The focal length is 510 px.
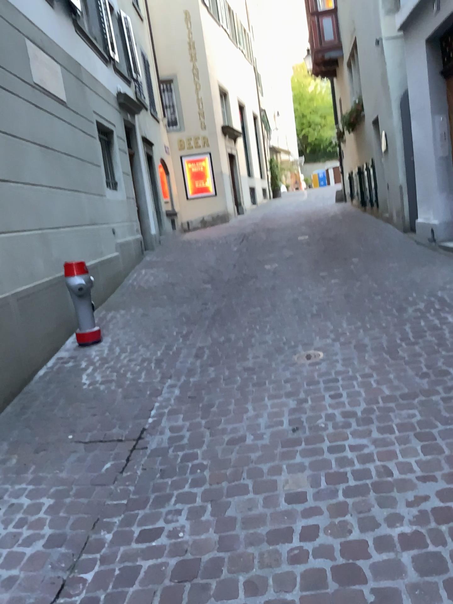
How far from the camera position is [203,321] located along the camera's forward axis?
471 cm

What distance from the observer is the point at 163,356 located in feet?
13.3

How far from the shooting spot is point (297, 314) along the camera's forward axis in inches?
178

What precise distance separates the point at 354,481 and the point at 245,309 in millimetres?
2893

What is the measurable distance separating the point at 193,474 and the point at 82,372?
74.1 inches

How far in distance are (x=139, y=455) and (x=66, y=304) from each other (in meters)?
2.59

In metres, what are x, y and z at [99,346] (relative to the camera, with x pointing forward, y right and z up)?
(4.46, -1.11, -0.45)

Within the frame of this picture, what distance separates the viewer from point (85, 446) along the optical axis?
2809 mm

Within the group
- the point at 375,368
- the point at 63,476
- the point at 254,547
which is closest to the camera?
the point at 254,547

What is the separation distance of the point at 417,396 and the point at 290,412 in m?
0.67

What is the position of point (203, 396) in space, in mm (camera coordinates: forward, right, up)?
(3193, -142, -638)

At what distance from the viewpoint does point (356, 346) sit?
3.52 meters

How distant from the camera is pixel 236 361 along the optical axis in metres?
3.67

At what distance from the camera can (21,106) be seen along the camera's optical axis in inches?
180

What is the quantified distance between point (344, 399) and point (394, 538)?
1109mm

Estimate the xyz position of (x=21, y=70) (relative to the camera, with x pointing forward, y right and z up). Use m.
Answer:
(4.67, -1.89, 2.07)

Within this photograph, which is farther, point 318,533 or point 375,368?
point 375,368

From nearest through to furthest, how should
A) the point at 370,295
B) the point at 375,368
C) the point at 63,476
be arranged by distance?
the point at 63,476
the point at 375,368
the point at 370,295

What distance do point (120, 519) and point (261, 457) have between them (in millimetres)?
678

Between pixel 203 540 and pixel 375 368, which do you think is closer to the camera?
pixel 203 540

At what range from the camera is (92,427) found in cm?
303

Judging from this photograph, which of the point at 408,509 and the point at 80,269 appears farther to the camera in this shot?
the point at 80,269

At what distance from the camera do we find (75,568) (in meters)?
1.88
